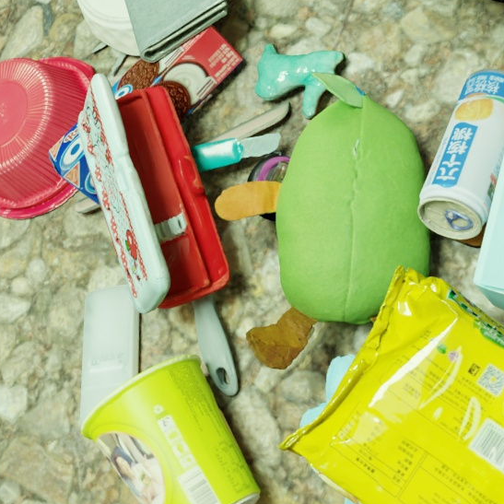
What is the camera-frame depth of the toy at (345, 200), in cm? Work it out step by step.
Edge pixels: (311, 73), (310, 337)
True span across the view: about 21.2 cm
Apparent span = sqrt((311 - 310)^2 + (337 - 73)^2) = 264 px
Focal length: about 850 px
Distance from the camera = focal length * true span / apparent span = 850 * 21.2 / 264 = 68.3 cm
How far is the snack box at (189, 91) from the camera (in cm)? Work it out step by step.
Edge pixels: (68, 182), (218, 32)
True span across the view: about 20.8 cm
Apparent span = sqrt((218 - 68)^2 + (182 - 32)^2) = 212 px
Distance from the camera = focal length * true span / apparent span = 850 * 20.8 / 212 = 83.4 cm
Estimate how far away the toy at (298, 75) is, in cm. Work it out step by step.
Edge pixels: (259, 59), (326, 89)
True span across the view: about 6.8 cm
Apparent span = sqrt((326 - 259)^2 + (89 - 59)^2) = 73 px
Distance from the camera = focal length * true span / apparent span = 850 * 6.8 / 73 = 79.2 cm
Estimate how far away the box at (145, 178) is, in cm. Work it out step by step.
Edge pixels: (97, 73), (174, 306)
True span across the view: about 20.8 cm
Apparent span = sqrt((174 - 97)^2 + (306 - 73)^2) = 245 px
Distance from the camera = focal length * true span / apparent span = 850 * 20.8 / 245 = 72.2 cm
